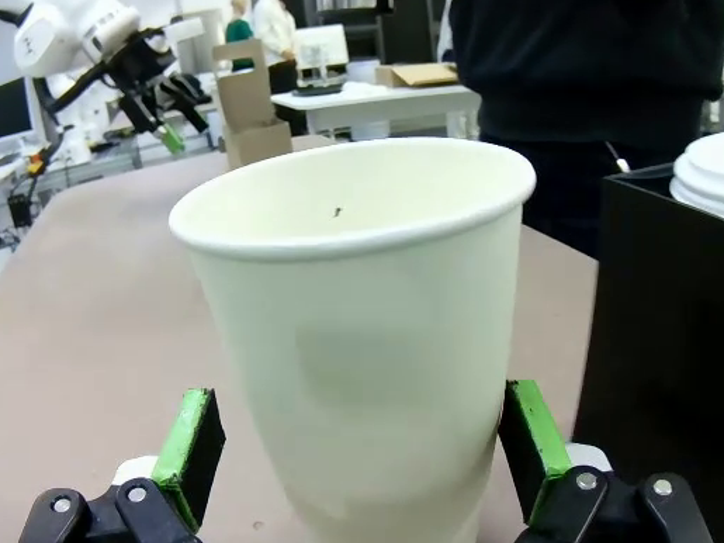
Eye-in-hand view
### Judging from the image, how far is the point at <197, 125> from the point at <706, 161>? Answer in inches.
27.9 in.

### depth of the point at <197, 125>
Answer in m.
0.733 m.

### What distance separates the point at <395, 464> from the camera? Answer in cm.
11.0 cm.

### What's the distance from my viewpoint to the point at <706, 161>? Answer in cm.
16.2 cm.

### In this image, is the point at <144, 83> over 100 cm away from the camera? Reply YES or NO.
NO.

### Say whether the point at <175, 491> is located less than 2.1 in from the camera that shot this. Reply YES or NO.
NO.

